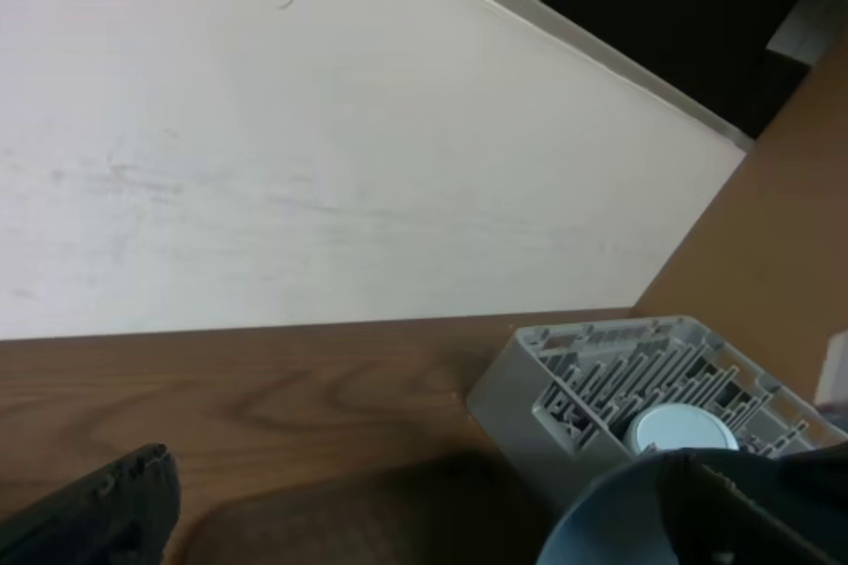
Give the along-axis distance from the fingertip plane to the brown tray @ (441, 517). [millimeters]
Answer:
Estimated 234 millimeters.
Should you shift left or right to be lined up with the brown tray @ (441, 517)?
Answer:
Pretty sure it's right.
